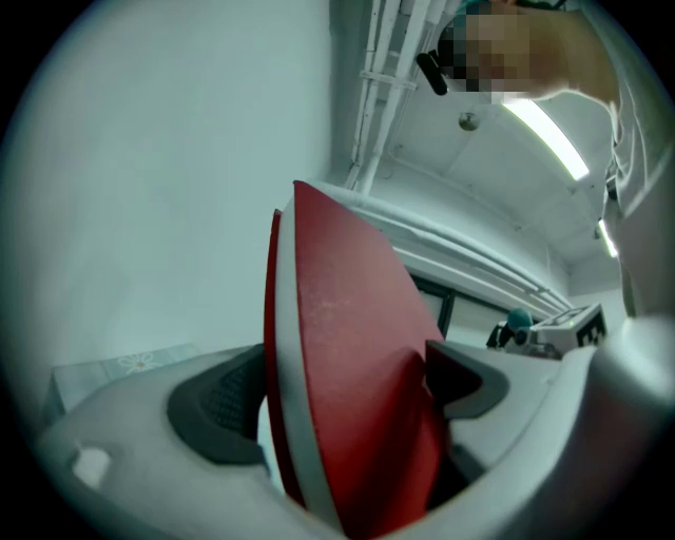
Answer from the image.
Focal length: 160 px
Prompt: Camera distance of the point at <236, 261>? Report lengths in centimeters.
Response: ~80.3 cm

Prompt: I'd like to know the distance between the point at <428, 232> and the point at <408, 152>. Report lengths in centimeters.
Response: ~138.1 cm

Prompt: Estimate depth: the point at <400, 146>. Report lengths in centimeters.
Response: ~176.6 cm

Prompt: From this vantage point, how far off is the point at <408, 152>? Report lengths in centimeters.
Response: ~181.1 cm

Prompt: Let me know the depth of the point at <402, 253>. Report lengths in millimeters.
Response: ~1776 mm

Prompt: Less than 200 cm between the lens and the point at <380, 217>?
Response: yes

